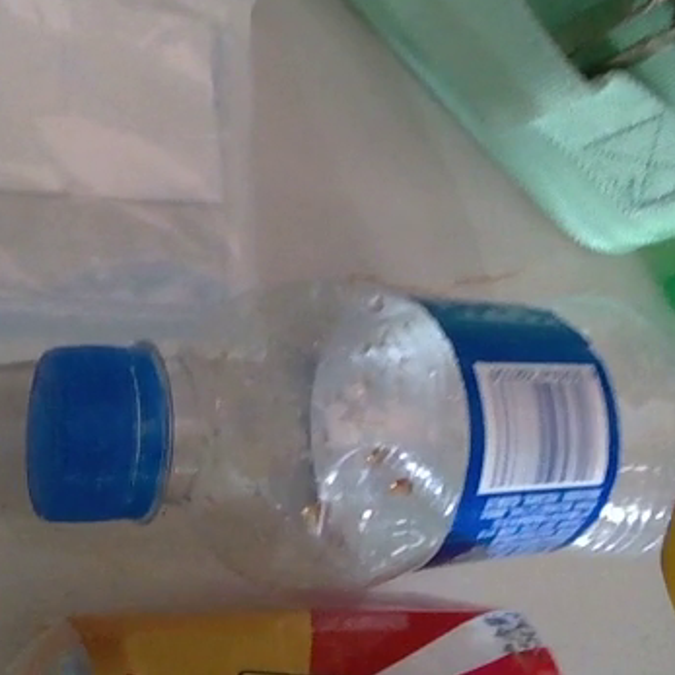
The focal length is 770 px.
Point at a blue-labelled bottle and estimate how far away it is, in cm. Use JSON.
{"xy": [358, 432], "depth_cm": 13.2}
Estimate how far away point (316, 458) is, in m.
0.130
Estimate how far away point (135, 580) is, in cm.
16.0
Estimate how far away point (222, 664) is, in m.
0.122
